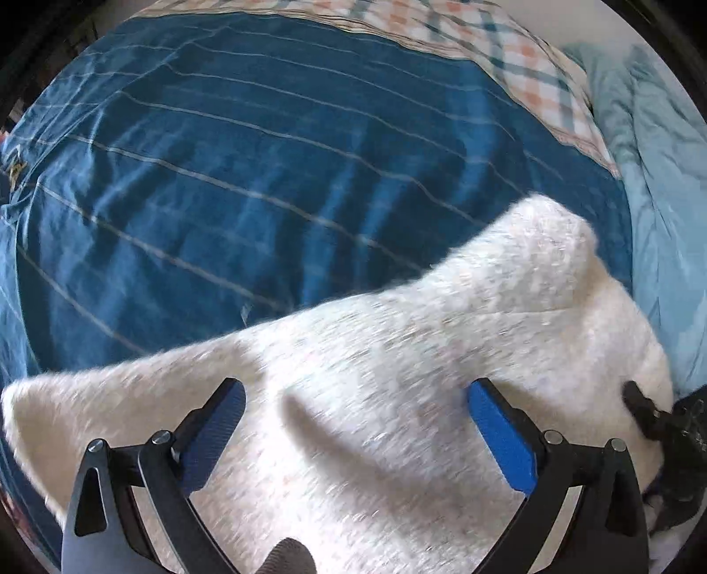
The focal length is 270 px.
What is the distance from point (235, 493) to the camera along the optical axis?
0.355 ft

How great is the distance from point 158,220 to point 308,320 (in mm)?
128

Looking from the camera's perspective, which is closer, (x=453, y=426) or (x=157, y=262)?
(x=453, y=426)

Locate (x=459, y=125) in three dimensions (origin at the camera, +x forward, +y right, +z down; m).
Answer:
(0.204, 0.098, -0.164)

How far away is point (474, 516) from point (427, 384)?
0.08 m

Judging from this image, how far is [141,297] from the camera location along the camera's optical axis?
135mm

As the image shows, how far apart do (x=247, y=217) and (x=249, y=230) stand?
10mm

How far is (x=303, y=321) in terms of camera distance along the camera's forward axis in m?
0.15

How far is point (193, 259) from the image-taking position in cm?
14.9

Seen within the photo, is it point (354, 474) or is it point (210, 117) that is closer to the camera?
point (354, 474)

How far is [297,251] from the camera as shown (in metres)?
0.16

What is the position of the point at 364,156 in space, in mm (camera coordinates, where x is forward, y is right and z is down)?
(180, 6, -104)

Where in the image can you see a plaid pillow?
(508,58)

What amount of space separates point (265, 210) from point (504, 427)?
0.566 ft

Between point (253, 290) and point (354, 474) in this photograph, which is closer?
point (354, 474)

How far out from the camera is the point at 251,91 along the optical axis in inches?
6.80

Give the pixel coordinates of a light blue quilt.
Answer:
(663,177)

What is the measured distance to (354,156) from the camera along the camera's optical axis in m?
0.18

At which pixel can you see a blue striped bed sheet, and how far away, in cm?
(265, 177), 16.6 cm

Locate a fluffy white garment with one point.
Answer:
(398, 375)

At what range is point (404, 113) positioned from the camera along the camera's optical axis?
0.648ft
